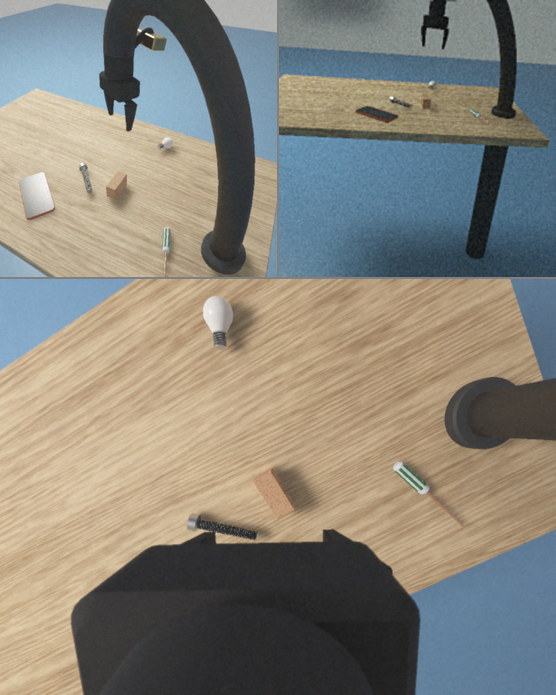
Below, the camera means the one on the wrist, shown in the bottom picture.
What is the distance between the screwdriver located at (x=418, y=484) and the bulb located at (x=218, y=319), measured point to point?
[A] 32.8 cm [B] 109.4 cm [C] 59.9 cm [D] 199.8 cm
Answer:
A
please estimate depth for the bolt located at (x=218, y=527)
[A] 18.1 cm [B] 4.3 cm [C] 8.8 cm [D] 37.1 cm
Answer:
D
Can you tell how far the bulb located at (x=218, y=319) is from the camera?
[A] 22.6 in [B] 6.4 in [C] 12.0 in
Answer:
C
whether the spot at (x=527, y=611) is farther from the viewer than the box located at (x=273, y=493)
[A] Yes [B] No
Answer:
A
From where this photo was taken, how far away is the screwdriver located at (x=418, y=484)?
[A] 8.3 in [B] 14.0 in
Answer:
B
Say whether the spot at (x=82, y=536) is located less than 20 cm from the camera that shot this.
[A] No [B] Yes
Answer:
A
